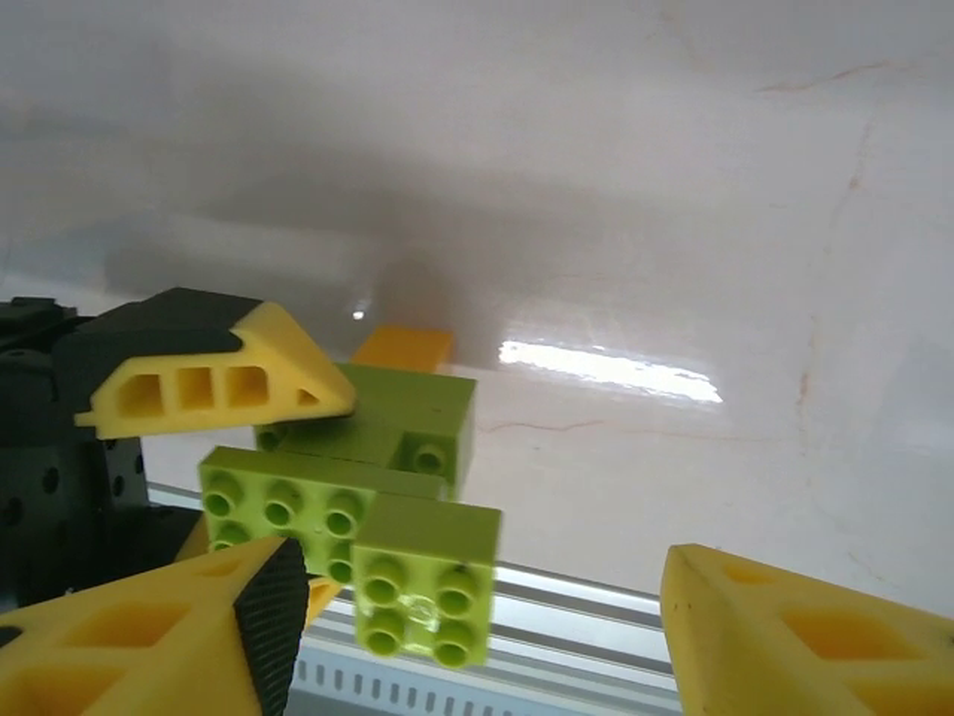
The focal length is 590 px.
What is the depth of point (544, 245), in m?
0.218
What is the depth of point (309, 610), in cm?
16.7
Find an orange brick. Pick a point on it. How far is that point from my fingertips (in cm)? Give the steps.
Where the fingertips would meet: pixel (482, 567), depth ≈ 9.4 cm
Orange brick: pixel (404, 346), depth ≈ 22.5 cm
Forward = object depth − fingertip depth = 22.5 − 9.4 = 13.1 cm
Right of the fingertips ≈ -2.8 cm
Down from the fingertips ≈ -3.8 cm
Total distance = √(forward² + right² + down²) = √(13.1² + (-2.8)² + (-3.8)²) = 13.9 cm
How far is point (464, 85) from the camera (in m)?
0.200
